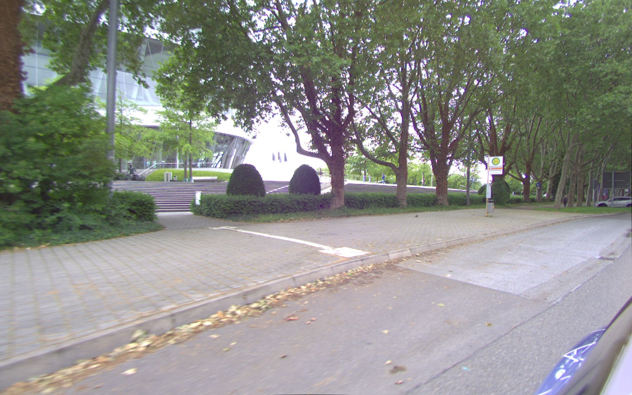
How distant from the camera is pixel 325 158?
1851cm

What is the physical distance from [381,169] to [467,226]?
2328 inches

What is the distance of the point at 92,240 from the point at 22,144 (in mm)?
2774

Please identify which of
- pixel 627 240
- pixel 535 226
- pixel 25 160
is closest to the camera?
pixel 25 160

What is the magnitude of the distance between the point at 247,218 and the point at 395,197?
13637 millimetres

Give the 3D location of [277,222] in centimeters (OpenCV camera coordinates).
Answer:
(-138, 112, 1336)

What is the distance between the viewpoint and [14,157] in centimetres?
778

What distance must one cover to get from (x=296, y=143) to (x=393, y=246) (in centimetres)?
1144

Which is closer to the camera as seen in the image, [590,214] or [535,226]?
[535,226]

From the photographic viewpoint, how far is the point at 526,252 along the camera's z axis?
334 inches

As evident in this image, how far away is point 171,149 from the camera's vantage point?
34.1 m

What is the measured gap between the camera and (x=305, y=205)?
17.8 m

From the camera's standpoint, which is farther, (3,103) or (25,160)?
(3,103)

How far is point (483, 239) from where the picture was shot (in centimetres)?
1074

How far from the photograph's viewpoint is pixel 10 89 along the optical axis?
9047 mm

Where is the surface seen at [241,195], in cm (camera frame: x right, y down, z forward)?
(-327, 7, 1513)

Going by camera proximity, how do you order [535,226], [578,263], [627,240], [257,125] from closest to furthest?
[578,263] → [627,240] → [535,226] → [257,125]

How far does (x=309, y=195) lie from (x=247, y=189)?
3608 millimetres

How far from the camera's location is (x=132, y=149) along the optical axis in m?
37.0

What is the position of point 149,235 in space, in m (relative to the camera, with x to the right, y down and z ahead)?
(-4.44, 1.10, 8.91)

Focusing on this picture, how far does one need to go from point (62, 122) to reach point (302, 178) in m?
12.0

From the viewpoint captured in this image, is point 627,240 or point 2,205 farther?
point 627,240

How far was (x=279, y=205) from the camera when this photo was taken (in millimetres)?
16539
